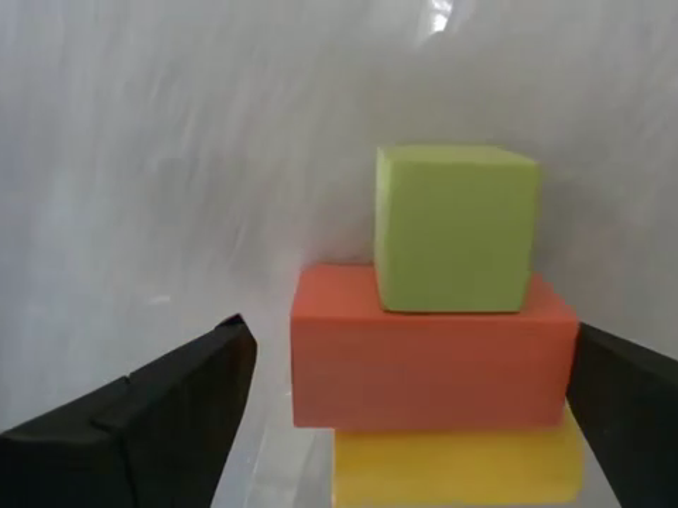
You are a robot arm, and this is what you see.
<question>In the picture, is moving to the yellow block at pixel (454, 466) from the centre a move away from or towards the left edge? Return JSON.</question>
<answer>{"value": "away from"}</answer>
<question>Suppose the robot wants the light green cube at pixel (455, 225) dead centre in its view. Should it rotate the camera left or right? Return JSON.</question>
<answer>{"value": "right"}</answer>
<question>Splitting the image down the middle and listing items per half, on which half's list, left or right, does the light green cube at pixel (455, 225) appear? Return JSON.</question>
<answer>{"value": "right"}</answer>
